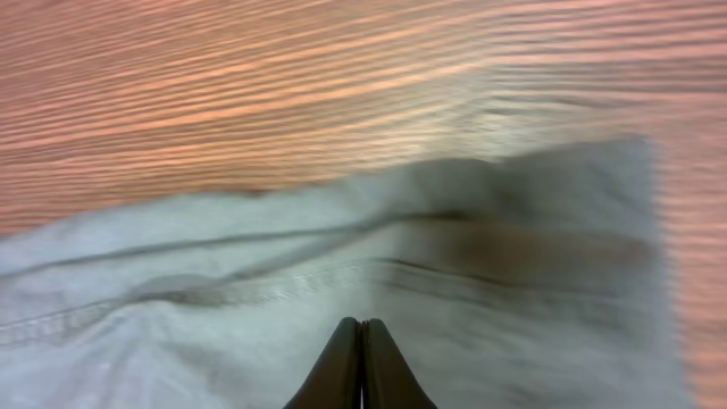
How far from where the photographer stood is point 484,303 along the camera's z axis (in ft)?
0.496

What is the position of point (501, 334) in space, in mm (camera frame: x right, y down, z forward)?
(58, 54, 150)

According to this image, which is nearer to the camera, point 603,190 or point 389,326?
point 603,190

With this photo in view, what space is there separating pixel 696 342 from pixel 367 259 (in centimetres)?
12.5

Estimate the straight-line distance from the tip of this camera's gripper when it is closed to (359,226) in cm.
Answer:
7.4

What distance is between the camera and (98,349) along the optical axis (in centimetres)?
20.5

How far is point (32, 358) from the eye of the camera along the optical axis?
218mm

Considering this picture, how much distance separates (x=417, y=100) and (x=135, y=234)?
0.163m

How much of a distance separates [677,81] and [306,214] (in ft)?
0.505

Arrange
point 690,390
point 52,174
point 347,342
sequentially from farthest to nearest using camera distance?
point 52,174 > point 690,390 > point 347,342

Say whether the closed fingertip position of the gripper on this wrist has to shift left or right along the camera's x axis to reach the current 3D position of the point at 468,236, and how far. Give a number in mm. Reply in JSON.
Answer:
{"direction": "right", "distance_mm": 45}

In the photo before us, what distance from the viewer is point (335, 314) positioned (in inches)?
6.60

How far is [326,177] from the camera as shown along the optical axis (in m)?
0.169

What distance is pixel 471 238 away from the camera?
0.152 m

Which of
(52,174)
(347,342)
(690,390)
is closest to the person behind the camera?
(347,342)

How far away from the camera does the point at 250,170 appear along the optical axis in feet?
0.588

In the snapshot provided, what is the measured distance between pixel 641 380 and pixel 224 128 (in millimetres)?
207

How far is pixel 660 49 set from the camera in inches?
5.29

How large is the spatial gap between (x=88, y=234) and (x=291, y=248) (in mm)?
126

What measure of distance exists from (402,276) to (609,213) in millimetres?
84

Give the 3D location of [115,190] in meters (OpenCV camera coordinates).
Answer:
(-0.135, -0.007, 0.202)

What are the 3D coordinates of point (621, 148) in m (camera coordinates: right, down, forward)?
(0.099, -0.021, 0.138)

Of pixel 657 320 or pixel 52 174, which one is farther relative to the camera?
pixel 52 174

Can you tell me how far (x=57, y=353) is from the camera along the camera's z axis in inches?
8.38

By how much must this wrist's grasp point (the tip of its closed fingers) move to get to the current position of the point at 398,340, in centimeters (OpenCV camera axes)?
(1.7, 2.5, 6.6)

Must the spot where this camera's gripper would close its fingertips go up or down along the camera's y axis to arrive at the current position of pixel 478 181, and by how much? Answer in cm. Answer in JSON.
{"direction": "up", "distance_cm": 4.4}
